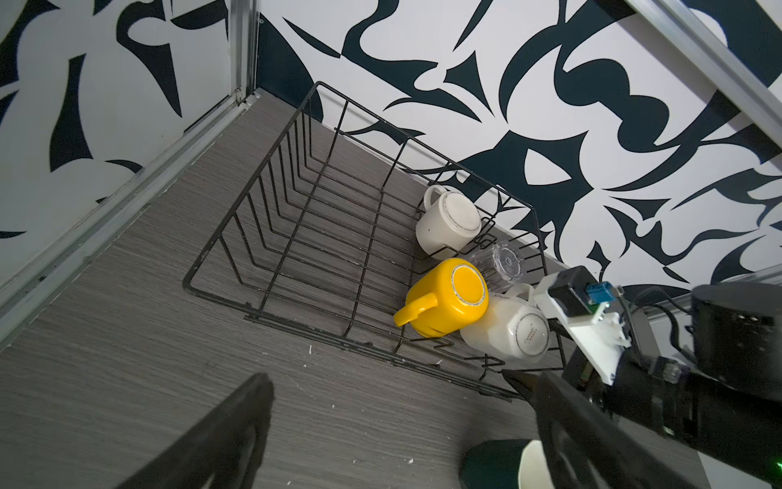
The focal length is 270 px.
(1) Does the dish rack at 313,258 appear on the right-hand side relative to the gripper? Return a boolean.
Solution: false
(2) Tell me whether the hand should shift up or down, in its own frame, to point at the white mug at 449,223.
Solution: down
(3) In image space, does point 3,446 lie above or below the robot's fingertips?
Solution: below
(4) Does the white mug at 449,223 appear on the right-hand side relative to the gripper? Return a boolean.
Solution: true
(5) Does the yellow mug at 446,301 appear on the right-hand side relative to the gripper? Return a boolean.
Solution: true
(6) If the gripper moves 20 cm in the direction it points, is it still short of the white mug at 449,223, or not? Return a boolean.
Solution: true
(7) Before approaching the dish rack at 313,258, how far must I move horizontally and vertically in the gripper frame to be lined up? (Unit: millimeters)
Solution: left by 122 mm, down by 117 mm
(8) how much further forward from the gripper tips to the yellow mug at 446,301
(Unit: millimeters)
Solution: 189 mm
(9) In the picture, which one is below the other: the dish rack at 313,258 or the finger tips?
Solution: the finger tips
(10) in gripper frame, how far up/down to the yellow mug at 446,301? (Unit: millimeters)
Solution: down by 119 mm
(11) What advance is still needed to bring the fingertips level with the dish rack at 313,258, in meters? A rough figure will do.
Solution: 0.27 m
